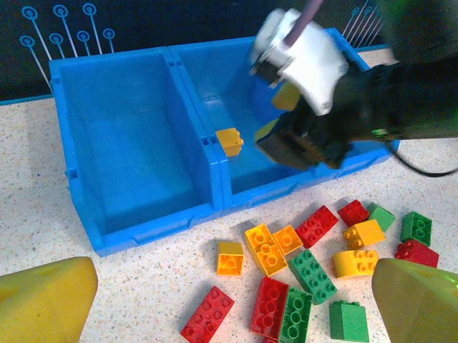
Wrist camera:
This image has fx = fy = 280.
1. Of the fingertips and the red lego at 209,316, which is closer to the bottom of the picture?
the red lego at 209,316
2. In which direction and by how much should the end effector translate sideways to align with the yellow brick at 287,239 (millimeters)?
75 mm right
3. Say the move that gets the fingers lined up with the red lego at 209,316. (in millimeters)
26 mm left / 219 mm down
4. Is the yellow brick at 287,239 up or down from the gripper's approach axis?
down
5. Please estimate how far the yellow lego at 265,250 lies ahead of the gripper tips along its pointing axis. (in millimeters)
218 mm
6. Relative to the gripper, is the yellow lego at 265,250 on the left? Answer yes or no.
no
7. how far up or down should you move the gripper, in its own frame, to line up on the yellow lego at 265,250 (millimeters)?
192 mm down
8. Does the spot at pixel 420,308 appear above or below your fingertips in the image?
below
